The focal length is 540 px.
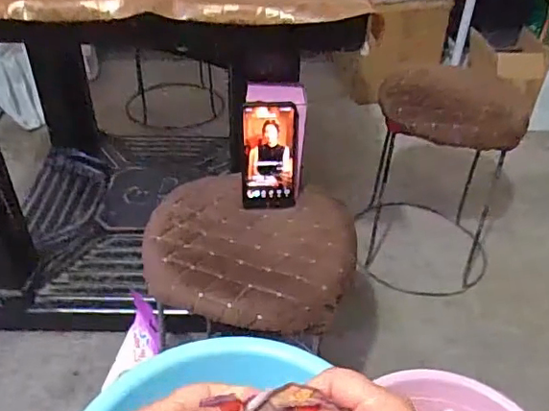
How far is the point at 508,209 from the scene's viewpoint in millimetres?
1558

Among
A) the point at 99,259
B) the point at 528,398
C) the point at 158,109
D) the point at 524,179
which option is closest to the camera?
the point at 528,398

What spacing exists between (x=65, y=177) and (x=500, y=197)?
124.0cm

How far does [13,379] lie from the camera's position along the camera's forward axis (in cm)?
109.1

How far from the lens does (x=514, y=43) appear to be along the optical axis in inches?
76.65

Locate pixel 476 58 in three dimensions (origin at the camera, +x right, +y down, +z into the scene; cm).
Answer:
(75.4, -55.0, 201.5)

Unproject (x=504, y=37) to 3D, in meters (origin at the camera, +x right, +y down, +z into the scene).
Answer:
(0.837, -0.610, 1.967)

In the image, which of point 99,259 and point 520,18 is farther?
point 520,18

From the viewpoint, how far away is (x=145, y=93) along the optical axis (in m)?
1.852

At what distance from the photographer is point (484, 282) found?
132.9 centimetres

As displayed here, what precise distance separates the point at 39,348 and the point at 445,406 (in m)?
0.825

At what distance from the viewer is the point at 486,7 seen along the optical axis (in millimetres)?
1969

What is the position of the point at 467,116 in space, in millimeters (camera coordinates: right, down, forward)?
(375, -172, 1047)

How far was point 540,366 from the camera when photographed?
43.69 inches

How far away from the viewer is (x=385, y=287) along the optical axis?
1.304 metres

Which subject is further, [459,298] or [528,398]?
[459,298]

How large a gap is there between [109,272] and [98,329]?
0.406 feet

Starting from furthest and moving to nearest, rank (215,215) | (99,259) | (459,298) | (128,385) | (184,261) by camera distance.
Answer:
1. (459,298)
2. (99,259)
3. (215,215)
4. (184,261)
5. (128,385)

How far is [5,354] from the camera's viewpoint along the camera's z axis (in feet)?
3.730

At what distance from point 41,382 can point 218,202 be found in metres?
0.573

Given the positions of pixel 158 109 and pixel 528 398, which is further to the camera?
pixel 158 109

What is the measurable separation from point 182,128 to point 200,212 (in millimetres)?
1168

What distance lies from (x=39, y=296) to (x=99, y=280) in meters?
0.120
